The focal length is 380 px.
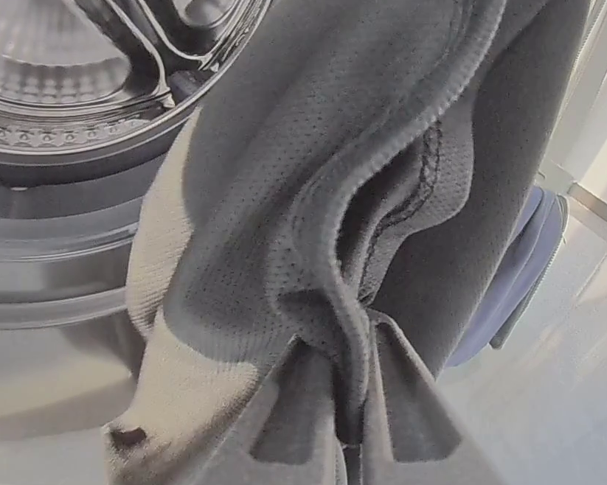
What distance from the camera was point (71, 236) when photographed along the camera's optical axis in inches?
8.44

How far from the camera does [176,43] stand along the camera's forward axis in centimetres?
43.4

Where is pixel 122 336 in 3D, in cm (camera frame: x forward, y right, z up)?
(31.0, -14.6, -8.2)

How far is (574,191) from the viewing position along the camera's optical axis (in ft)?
6.355

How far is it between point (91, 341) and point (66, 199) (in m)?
0.129

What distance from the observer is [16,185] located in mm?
225

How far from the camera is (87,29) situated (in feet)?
1.198

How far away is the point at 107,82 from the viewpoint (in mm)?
422

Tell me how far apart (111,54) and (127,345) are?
331mm

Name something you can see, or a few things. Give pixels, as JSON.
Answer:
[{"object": "garment", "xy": [369, 111]}]

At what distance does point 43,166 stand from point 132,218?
0.274 ft

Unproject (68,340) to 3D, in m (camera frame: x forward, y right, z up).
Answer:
(0.282, -0.178, -0.085)

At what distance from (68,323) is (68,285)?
0.035 meters

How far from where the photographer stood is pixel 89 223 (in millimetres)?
217

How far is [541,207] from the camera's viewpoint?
512 mm
